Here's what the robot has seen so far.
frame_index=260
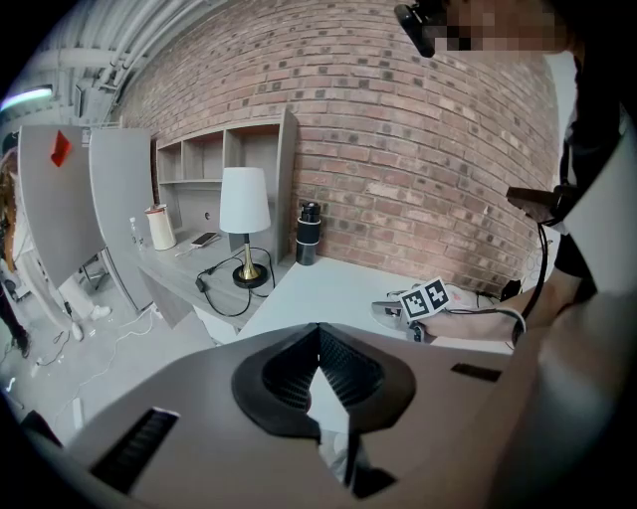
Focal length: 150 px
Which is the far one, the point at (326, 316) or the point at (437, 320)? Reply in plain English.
The farther one is the point at (326, 316).
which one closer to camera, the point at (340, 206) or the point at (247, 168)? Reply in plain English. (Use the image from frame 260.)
The point at (247, 168) is closer.
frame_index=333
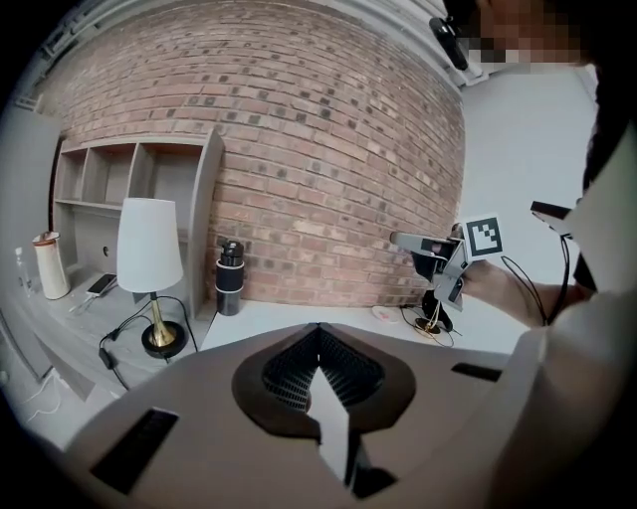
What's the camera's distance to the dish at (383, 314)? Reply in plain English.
Its depth is about 71.4 centimetres.
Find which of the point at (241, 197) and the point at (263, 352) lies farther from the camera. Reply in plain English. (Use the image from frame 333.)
It would be the point at (241, 197).
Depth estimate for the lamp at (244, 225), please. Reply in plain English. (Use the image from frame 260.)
I'd say 38.2 centimetres.
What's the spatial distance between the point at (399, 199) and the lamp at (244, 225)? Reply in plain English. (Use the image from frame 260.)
Estimated: 55.8 centimetres.
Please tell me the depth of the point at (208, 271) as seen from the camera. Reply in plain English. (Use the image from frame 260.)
51.7 centimetres, roughly.
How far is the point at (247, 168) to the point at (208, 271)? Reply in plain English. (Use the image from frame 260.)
Best guess: 42.1 centimetres.
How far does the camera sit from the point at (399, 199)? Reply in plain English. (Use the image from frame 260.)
Somewhere near 52.9 centimetres.
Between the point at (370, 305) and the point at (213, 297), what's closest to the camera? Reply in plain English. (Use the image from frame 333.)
The point at (213, 297) is in front.
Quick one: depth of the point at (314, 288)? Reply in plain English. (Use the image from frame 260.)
The point at (314, 288) sits about 51.4 centimetres away.
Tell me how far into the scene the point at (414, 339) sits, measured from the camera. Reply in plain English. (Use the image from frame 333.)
Its depth is about 55.6 centimetres.
